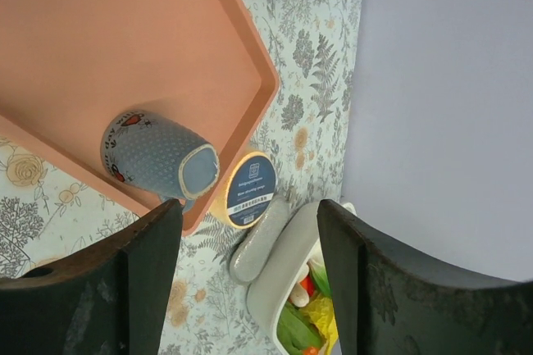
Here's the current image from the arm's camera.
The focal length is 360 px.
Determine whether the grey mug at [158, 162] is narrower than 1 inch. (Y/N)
N.
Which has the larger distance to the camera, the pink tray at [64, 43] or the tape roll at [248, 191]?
It would be the tape roll.
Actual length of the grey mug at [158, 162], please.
It measures roughly 4.1 inches.
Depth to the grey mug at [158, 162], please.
Close to 10.5 inches.
